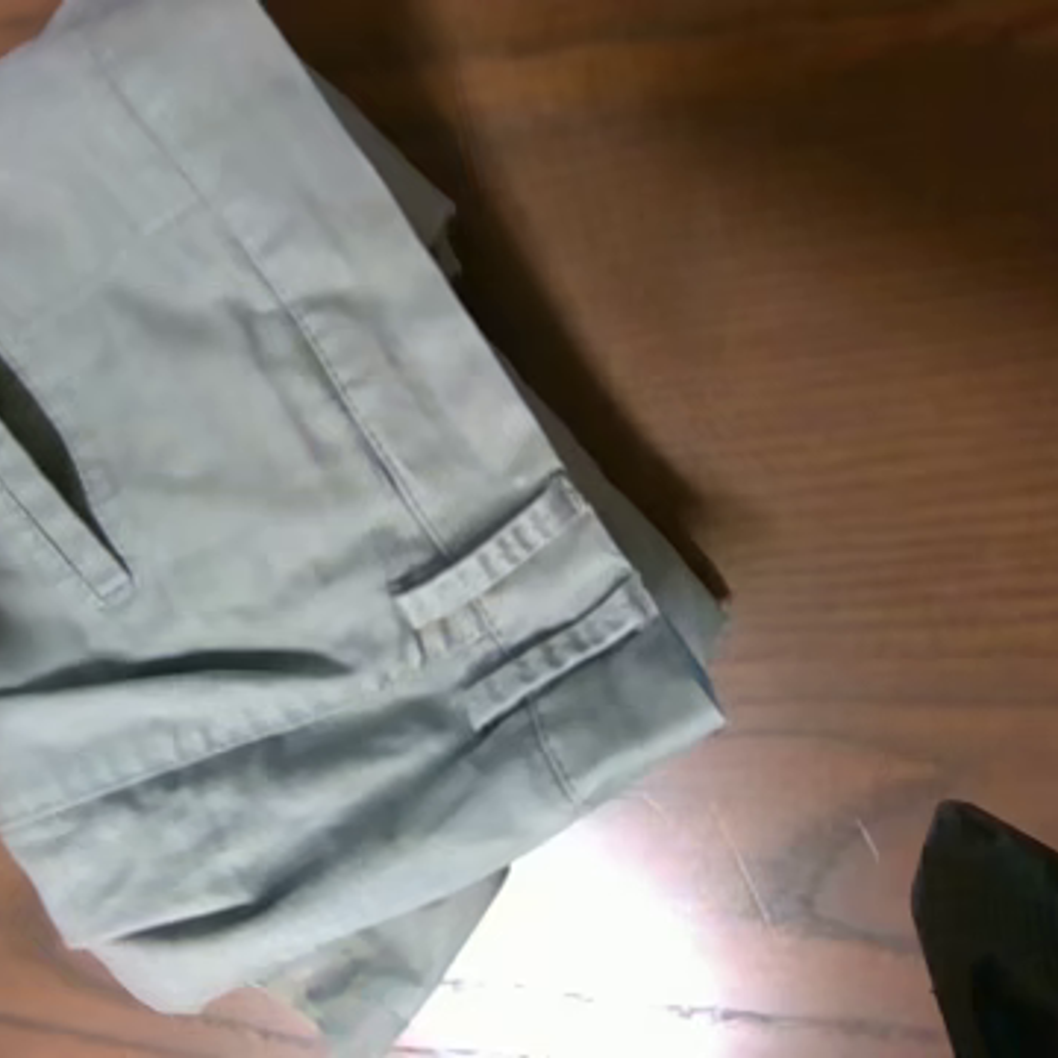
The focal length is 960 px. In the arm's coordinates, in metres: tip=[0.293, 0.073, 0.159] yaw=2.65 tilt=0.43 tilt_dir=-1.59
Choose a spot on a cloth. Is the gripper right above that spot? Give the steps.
Cloth: at (295, 656)
Going straight down, the gripper lands at: (563, 650)
Gap right in the picture ≈ -0.064 m
Gap up in the picture ≈ -0.004 m
Picture right, in the arm's axes = (cos(yaw), sin(yaw)) = (cos(2.65), sin(2.65)) = (-0.882, 0.472)
Picture up, in the arm's axes = (-sin(yaw), cos(yaw)) = (-0.472, -0.882)
Move = gap right * picture right + gap up * picture up = -0.064 * (-0.882, 0.472) + (-0.004) * (-0.472, -0.882) = (0.058, -0.027) m
New position = tip + move = (0.293, 0.073) + (0.058, -0.027) = (0.351, 0.046) m
Length of the move = sqrt(0.058^2 + (-0.027)^2) = 0.064 m
Lined up (within 0.02 m)? 0.064 >= 0.02, so no
